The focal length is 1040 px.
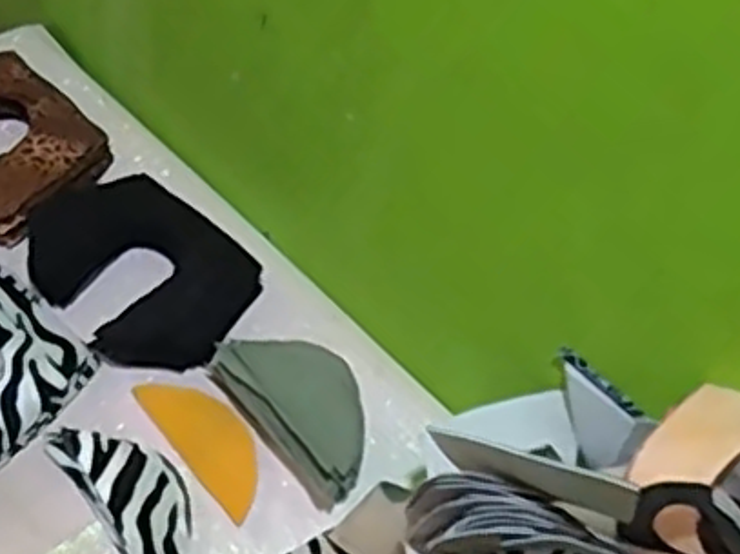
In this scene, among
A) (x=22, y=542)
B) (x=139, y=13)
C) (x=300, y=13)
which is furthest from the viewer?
(x=139, y=13)

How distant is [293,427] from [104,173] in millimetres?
263

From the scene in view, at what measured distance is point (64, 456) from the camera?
0.62 metres

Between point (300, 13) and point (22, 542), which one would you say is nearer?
point (22, 542)

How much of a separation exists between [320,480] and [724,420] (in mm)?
235

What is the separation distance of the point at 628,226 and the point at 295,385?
23.2 centimetres

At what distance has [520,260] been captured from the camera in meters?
0.62

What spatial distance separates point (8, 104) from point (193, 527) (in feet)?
1.24

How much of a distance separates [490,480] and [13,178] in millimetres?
453

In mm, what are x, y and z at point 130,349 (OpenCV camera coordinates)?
(-160, 48, 680)

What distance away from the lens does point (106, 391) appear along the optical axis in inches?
26.09

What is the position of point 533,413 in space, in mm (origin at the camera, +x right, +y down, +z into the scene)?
(94, 79, 620)

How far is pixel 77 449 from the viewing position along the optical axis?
0.63 m

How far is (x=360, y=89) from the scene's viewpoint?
0.64 metres

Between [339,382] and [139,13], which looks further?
[139,13]

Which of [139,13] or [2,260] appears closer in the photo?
[2,260]

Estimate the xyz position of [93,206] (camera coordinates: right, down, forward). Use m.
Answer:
(-0.203, -0.052, 0.749)

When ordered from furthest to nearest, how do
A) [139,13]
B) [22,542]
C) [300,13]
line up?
[139,13]
[300,13]
[22,542]

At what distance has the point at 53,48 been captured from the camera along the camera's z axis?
87.8cm

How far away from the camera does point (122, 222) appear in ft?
2.44

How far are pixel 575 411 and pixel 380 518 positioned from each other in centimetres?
12.8

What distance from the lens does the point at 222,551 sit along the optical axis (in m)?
0.61

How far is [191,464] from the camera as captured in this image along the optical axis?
647 mm
